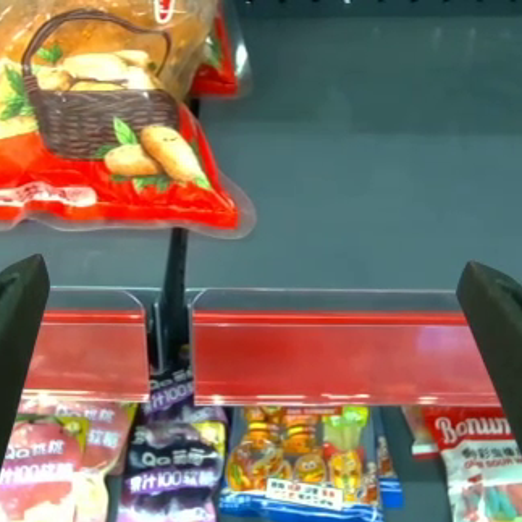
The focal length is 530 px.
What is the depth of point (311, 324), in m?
0.215
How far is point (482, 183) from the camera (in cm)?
27.0
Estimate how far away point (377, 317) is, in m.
0.215
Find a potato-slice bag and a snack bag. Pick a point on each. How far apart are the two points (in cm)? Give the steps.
Potato-slice bag: at (36, 123), depth: about 23.4 cm
Snack bag: at (303, 477), depth: about 57.8 cm
Offset in the image plane: about 32.5 cm
Depth offset = 57.8 - 23.4 = 34.4 cm
Distance = sqrt(offset in the image plane^2 + depth offset^2) = sqrt(32.5^2 + 34.4^2) = 47.3 cm
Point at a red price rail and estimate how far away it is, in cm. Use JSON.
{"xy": [320, 346], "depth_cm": 21.8}
